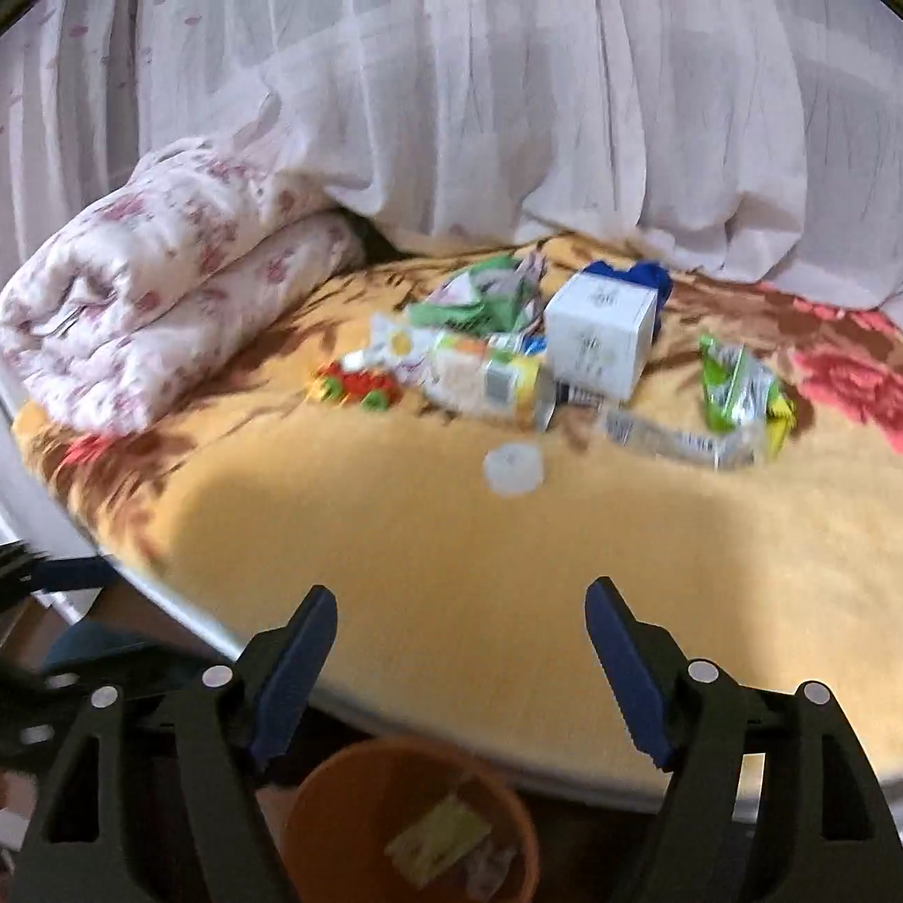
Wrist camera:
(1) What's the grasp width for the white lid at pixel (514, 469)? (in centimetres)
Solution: Approximately 3.4 cm.
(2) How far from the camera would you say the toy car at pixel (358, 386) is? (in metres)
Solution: Approximately 0.334 m.
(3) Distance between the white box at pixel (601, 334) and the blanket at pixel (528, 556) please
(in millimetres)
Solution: Approximately 149 mm.
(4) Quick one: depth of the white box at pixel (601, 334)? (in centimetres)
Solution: Approximately 24.6 cm.
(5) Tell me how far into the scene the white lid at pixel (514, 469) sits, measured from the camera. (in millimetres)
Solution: Approximately 228 mm.
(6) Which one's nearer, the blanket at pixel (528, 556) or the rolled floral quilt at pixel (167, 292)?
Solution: The blanket.
